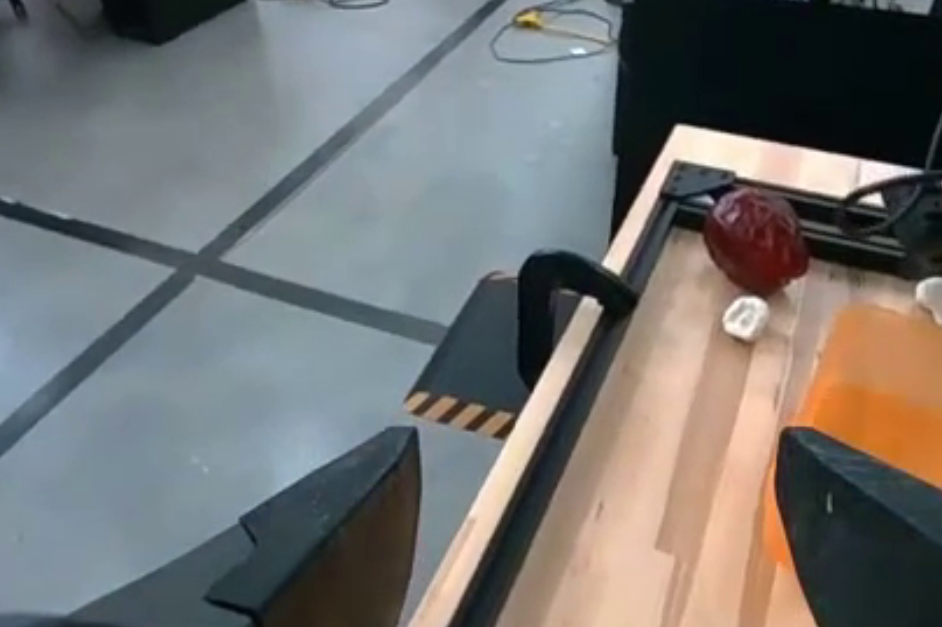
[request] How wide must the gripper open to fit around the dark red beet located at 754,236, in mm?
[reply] 71 mm.
